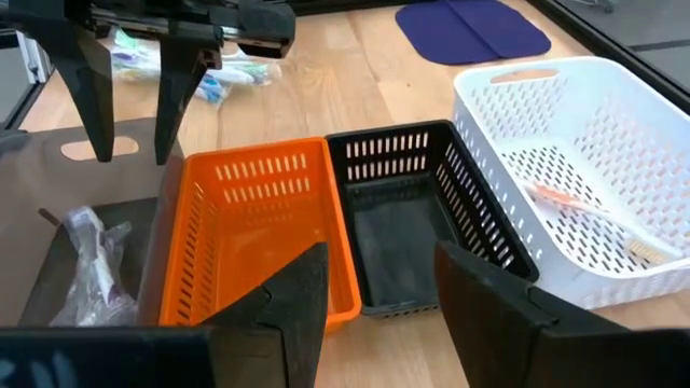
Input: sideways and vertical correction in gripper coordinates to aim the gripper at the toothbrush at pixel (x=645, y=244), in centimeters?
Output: Right 21.7 centimeters; down 7.2 centimeters
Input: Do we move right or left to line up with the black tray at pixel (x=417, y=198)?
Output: Right
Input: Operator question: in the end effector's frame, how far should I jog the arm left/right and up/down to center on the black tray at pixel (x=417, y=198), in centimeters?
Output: Right 5.2 centimeters; down 5.6 centimeters
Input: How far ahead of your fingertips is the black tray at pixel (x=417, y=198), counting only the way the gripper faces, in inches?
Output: 7.6 inches
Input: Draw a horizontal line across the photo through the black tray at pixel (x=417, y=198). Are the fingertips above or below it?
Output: Below
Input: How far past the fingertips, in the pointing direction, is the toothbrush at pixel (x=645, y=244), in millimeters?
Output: 138 millimeters
